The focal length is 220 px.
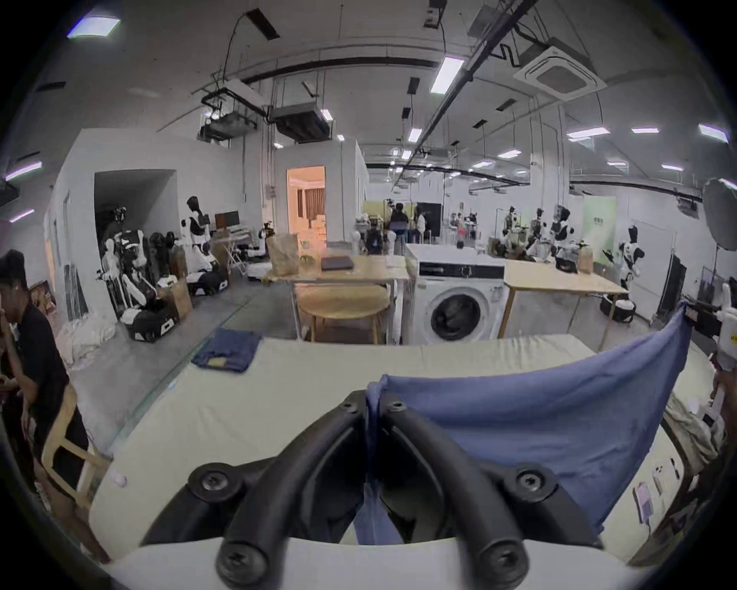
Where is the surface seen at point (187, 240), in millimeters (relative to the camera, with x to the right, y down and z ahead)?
(-2693, -824, 2456)

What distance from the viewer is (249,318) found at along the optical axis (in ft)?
7.398

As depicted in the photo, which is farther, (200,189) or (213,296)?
(200,189)

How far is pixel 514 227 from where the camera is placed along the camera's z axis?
17.250 ft

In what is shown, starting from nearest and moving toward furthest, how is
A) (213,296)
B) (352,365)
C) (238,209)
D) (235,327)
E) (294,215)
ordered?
(352,365), (235,327), (213,296), (238,209), (294,215)

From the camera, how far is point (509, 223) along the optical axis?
5306mm

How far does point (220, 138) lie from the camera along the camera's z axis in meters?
3.731

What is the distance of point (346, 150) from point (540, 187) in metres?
5.523

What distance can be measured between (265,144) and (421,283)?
5.874m

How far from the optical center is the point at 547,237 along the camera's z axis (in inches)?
144.28

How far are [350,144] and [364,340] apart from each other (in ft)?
17.834

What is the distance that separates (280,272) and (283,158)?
17.991 feet

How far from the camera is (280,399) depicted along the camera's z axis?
618mm

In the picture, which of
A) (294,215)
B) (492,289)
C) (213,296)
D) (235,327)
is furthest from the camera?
(294,215)

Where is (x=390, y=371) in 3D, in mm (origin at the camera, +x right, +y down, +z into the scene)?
(82, 280, 774)

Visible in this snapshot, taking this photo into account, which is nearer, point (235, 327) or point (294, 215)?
point (235, 327)

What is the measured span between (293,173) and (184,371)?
251.61 inches

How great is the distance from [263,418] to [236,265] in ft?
12.944

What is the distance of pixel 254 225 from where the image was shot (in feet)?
16.574

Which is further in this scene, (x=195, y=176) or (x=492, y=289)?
(x=195, y=176)

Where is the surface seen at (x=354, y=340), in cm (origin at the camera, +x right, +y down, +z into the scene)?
(-12.4, 40.0, 192.1)

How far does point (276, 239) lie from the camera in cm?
126.1

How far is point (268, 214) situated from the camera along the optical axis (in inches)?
206.09
